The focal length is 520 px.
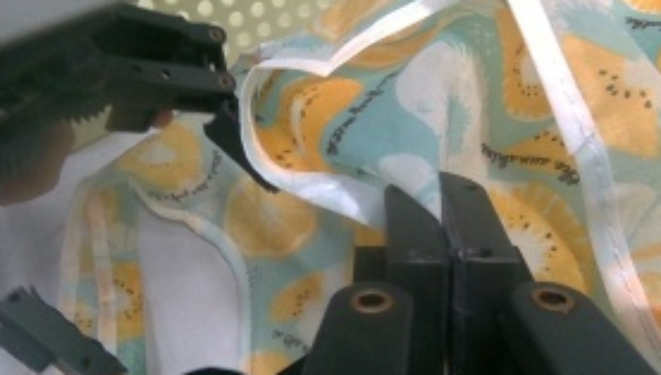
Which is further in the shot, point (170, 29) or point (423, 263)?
point (170, 29)

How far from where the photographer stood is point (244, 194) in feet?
0.93

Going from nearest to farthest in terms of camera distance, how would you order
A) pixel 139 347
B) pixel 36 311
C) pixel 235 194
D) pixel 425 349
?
pixel 425 349 → pixel 36 311 → pixel 139 347 → pixel 235 194

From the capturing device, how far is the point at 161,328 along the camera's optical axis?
0.831ft

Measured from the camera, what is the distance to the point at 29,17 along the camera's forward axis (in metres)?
0.14

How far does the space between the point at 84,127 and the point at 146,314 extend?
0.13m

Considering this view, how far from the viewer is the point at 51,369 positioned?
0.25 metres

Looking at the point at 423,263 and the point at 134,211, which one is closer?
the point at 423,263

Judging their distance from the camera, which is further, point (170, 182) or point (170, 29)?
point (170, 182)

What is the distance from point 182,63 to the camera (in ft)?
0.73

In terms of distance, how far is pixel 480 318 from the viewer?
0.254 ft

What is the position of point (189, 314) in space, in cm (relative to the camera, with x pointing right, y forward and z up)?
(-6.6, 25.5, -6.0)

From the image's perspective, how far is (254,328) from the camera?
0.784ft

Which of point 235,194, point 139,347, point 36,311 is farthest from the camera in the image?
point 235,194

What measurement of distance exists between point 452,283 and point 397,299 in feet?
0.05

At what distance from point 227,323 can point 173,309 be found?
3.0cm

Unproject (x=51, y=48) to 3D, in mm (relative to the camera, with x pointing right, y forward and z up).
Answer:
(-88, 175, 44)

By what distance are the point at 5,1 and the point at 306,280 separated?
15.8 centimetres

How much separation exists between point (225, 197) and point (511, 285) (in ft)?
0.74

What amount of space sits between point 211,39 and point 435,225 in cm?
16.0

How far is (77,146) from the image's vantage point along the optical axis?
336 millimetres

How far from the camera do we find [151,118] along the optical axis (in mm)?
216

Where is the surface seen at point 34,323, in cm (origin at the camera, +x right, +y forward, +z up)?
(-8.1, 15.2, -3.8)
